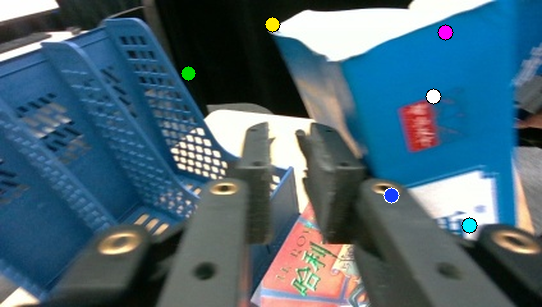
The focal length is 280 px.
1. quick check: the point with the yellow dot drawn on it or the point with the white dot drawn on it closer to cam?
point with the white dot drawn on it
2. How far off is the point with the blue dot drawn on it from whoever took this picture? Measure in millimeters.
76
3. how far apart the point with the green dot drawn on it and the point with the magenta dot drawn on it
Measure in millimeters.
1580
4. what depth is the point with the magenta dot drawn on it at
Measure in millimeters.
70
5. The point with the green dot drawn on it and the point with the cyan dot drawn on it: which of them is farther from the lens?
point with the green dot drawn on it
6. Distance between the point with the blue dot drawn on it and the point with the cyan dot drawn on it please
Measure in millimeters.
43
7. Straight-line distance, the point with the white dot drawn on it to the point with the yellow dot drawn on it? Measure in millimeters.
1255
